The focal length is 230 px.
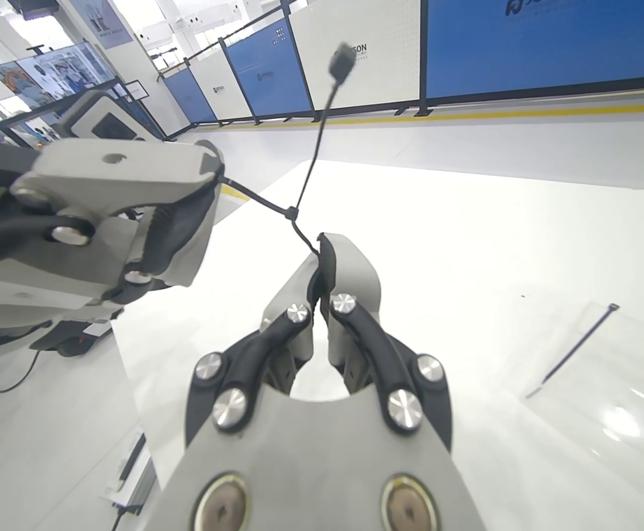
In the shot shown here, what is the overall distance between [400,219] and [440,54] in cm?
226.7

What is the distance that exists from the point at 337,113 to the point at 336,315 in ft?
10.530

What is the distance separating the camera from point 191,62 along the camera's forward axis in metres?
3.624

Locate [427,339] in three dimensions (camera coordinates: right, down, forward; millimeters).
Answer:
(101, 98, 244)

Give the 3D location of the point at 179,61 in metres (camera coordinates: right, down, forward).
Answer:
(-2.576, -3.111, 3.700)

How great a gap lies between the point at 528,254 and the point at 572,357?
0.391 feet

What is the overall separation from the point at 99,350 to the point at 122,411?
0.505 m

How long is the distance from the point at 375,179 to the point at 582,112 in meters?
2.026

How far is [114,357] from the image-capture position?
48.12 inches

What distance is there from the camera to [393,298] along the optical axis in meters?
0.287

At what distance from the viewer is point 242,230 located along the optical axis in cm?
47.1

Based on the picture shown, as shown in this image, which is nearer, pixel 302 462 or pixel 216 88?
pixel 302 462

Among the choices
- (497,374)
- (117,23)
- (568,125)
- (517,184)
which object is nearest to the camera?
(497,374)

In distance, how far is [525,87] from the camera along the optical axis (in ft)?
5.608

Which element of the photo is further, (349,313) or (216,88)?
(216,88)

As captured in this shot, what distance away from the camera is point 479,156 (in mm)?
1527

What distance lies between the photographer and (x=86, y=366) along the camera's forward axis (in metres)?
1.236

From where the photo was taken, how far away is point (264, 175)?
2.273 meters

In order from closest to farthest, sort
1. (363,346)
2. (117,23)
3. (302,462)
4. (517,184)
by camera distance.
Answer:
(302,462), (363,346), (517,184), (117,23)

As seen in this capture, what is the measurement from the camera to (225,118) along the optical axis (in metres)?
4.039

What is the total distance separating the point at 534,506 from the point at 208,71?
486.3cm

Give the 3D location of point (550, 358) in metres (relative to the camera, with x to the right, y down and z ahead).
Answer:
(0.194, 0.098, 0.203)
